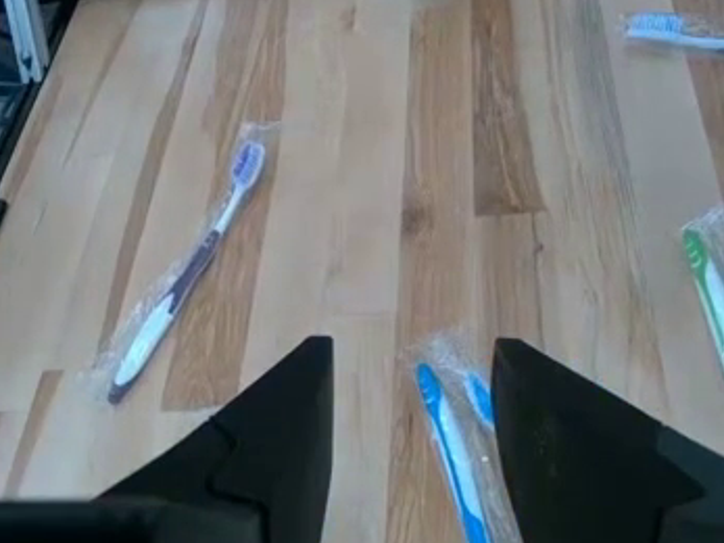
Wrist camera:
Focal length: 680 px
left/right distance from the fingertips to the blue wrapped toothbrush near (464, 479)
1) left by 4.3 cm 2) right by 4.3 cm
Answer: 2
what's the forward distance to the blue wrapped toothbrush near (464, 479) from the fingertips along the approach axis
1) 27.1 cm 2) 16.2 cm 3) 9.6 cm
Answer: 2
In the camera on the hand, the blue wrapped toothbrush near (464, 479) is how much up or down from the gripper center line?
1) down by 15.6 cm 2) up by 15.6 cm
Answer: 1
